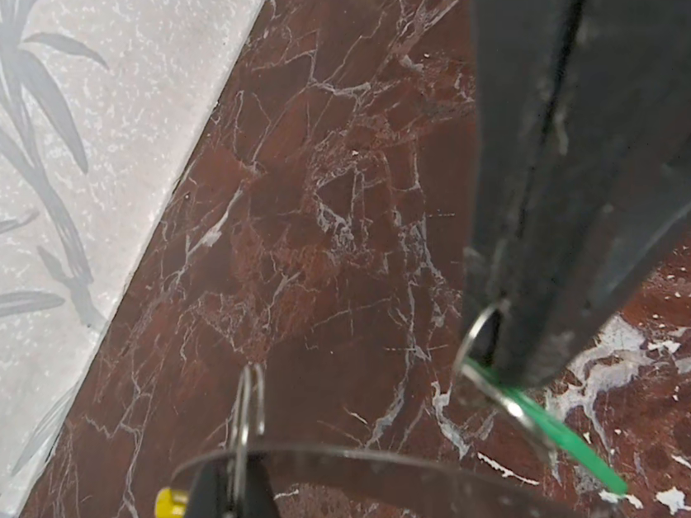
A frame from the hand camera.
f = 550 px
> Taking depth into account, what's the distance between point column 234, row 354 and point column 280, row 167? I need it in inches. A rough figure will do. Reply in plain English.
approx 7 in
> Find the real distance, not the image one, between point column 85, row 393 and point column 309, row 270. I need it in inches. A rough figure will do. Reply in plain English.
That's roughly 11 in.
> How far is point column 668, row 460 from point column 196, row 120? I need it in inches. A rough figure will do. Reply in plain English.
About 21 in apart.
> farther from camera: point column 234, row 354 than point column 196, row 120? True or false?
false
